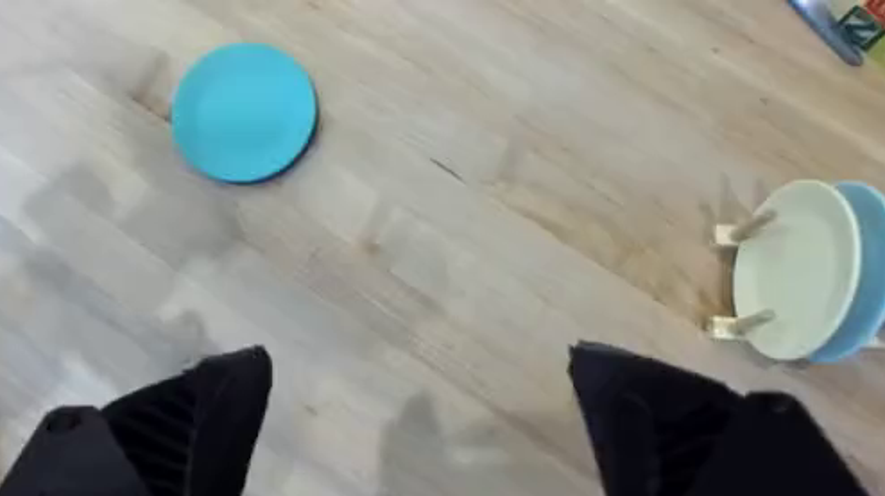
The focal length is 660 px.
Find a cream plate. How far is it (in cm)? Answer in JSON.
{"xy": [794, 269], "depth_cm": 41.1}
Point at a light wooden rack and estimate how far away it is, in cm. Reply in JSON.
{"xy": [726, 328], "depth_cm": 46.4}
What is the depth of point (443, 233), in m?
0.501
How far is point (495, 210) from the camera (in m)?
0.501
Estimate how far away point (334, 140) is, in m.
0.516
